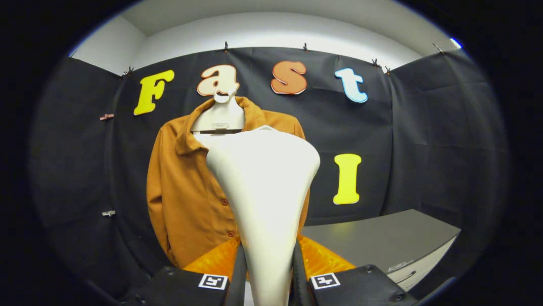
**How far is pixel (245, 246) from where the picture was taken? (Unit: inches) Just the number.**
3.9

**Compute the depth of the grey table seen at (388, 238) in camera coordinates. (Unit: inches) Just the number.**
12.7

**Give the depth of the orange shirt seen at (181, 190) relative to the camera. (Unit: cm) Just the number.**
34.0

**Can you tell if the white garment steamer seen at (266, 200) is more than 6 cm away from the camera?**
yep

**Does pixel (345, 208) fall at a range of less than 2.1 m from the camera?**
yep

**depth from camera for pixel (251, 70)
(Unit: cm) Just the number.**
81.5

